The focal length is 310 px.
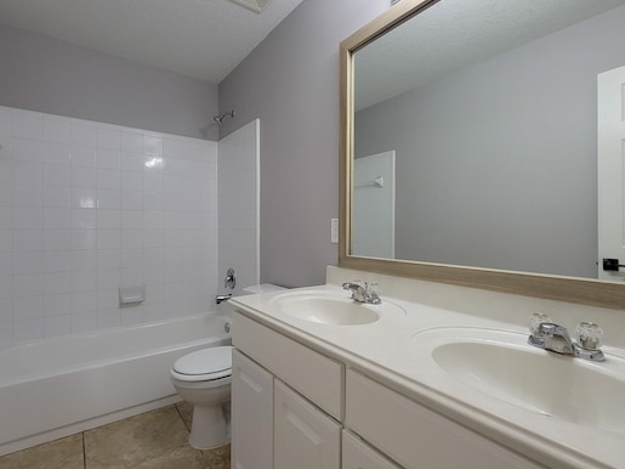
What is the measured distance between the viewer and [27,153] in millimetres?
2050

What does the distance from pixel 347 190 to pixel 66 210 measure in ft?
6.56

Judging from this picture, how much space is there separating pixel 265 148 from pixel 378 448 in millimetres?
1820

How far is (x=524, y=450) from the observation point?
418mm

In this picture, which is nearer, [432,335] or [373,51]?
[432,335]

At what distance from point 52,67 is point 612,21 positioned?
291 centimetres

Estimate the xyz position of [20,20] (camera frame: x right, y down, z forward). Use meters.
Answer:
(-1.78, -1.31, 1.91)

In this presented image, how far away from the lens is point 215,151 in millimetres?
2753

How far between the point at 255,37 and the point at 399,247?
1.74m

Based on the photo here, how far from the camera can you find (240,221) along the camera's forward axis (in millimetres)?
2394

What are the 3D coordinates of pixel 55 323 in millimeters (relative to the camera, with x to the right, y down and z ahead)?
(-1723, 594, 2133)

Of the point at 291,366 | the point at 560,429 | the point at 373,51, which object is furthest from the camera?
the point at 373,51

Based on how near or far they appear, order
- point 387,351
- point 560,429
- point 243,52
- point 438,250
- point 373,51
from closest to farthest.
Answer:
point 560,429, point 387,351, point 438,250, point 373,51, point 243,52

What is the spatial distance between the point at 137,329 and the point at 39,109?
5.39 feet

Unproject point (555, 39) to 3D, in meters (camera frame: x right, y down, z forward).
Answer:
(0.68, -0.55, 0.83)

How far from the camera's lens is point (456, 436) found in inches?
19.7

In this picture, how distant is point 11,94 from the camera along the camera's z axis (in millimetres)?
2000

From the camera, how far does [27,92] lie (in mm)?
2044

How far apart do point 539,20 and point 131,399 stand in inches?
100

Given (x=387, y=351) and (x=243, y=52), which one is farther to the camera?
(x=243, y=52)

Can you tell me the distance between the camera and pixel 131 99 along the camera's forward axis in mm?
2376

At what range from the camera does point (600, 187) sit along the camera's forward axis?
751 millimetres
